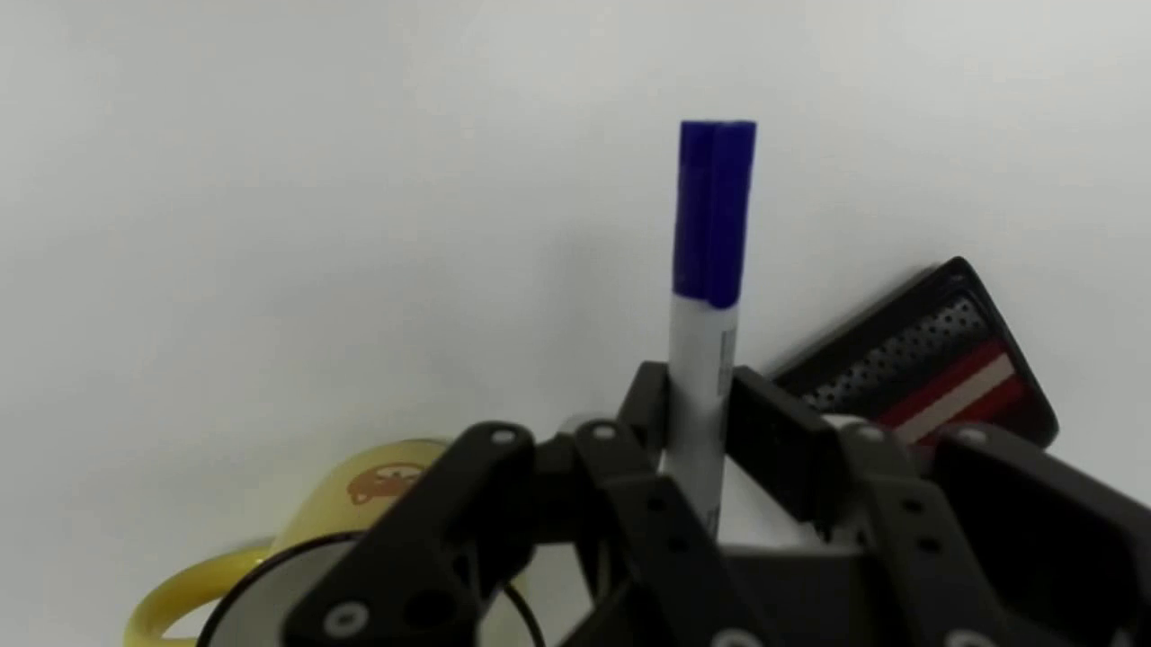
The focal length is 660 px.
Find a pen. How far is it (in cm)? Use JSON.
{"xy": [707, 342], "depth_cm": 14.5}
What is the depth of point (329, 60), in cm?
22.6
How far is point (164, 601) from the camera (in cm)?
22.0
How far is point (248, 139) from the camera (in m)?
0.23
